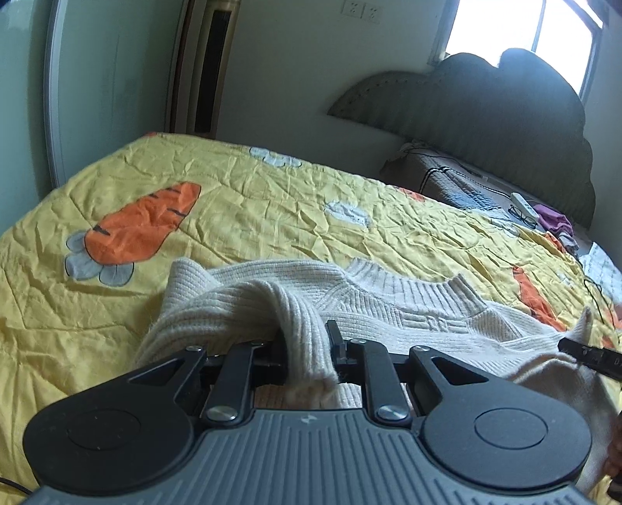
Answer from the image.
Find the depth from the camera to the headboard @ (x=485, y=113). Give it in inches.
43.6 inches
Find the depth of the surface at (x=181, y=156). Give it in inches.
17.5 inches
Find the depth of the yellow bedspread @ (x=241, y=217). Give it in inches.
13.6 inches
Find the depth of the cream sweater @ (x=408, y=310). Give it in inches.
11.0 inches
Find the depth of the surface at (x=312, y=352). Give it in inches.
3.9 inches
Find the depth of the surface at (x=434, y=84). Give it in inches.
41.9 inches
